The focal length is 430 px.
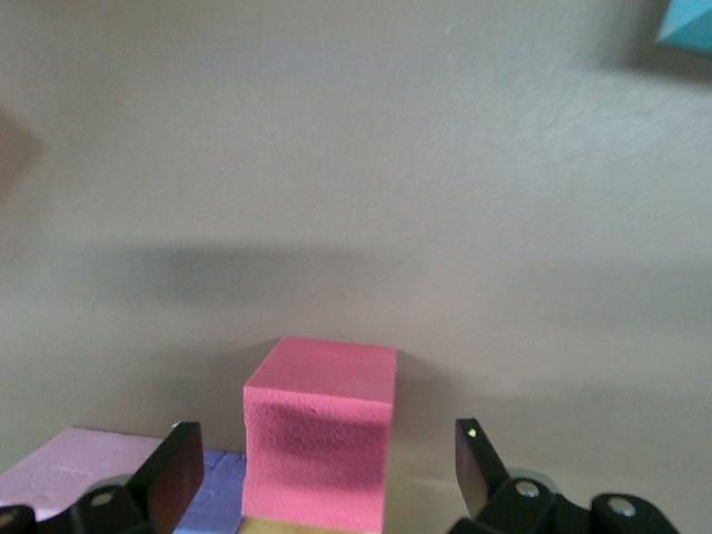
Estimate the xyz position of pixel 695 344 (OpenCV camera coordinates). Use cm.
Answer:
(16.0, 3.6, 20.2)

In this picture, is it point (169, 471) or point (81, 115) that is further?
point (81, 115)

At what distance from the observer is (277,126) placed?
207 millimetres

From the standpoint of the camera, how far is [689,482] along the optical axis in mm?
213

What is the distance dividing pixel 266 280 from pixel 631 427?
0.197 meters

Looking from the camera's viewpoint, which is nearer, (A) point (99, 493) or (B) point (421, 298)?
(A) point (99, 493)

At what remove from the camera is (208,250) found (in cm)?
22.2

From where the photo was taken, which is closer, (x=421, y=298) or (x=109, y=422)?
(x=421, y=298)

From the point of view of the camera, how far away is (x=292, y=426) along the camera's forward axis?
0.166 m

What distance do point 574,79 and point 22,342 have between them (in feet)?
1.051

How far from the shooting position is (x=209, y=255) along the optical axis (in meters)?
0.223

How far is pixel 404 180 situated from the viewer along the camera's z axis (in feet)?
0.671

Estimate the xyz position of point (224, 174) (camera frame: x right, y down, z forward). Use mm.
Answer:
(-67, -47, 214)

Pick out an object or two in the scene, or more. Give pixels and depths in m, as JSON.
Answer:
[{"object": "red block", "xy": [320, 429], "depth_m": 0.165}]

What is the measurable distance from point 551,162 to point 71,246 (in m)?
0.248

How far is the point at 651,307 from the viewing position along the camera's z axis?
201mm

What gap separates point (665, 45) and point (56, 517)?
0.269 meters

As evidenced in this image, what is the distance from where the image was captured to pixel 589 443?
21.6 cm
